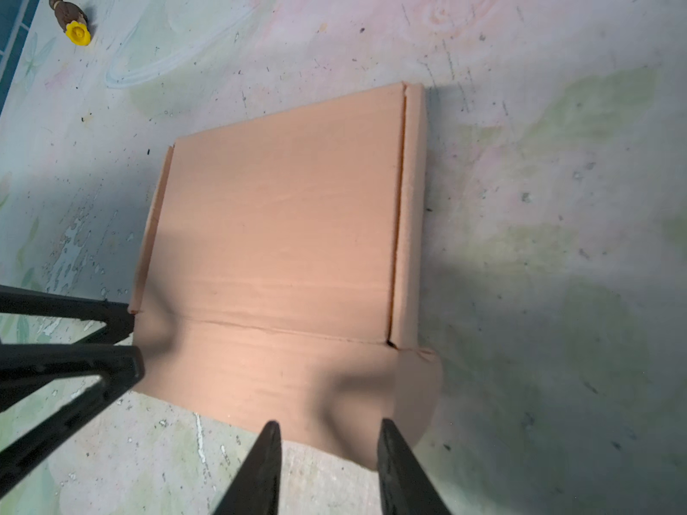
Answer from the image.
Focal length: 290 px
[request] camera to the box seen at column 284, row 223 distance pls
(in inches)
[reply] It's 5.2 inches away.
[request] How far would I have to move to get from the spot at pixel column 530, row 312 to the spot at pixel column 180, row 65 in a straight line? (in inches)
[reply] Straight line: 13.0 inches.
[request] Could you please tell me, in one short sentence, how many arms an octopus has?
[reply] An octopus has eight arms.
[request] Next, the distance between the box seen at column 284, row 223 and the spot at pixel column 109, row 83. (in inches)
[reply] That's roughly 13.5 inches.
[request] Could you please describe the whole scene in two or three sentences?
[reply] A plain brown cardboard box lies on a pale, worn surface with faded green and pink patches and scattered dark specks. Dark gripper fingers reach in from the left and bottom edges, and a small brown and yellow object sits near the top left corner.
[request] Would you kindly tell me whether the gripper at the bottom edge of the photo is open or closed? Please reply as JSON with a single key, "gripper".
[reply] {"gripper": "open"}
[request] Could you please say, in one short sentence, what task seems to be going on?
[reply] The grippers seem to be handling a cardboard box, perhaps to open or close its flap.
